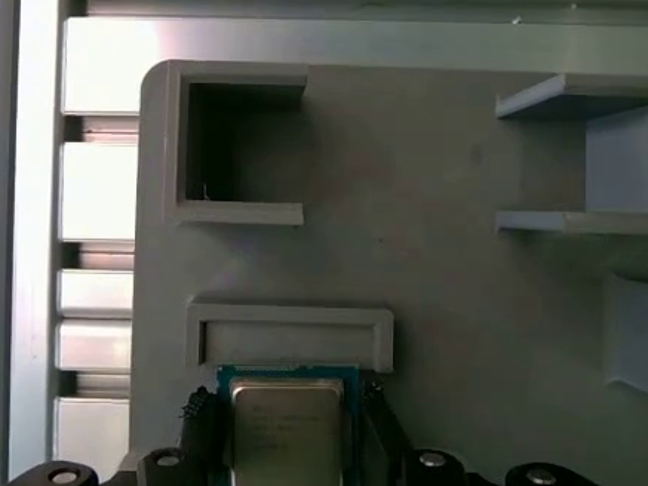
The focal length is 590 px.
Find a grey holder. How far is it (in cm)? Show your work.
Location: (641, 126)
Opposite edges: (598, 77), (598, 233)
Apparent size = 233 - 77 = 156 px
True size ≈ 3.7 cm
Distance = focal length × true size / apparent size = 590 × 3.7 / 156 = 14.0 cm
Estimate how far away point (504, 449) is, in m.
0.17
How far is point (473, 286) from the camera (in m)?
0.17
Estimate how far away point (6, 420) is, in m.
0.18
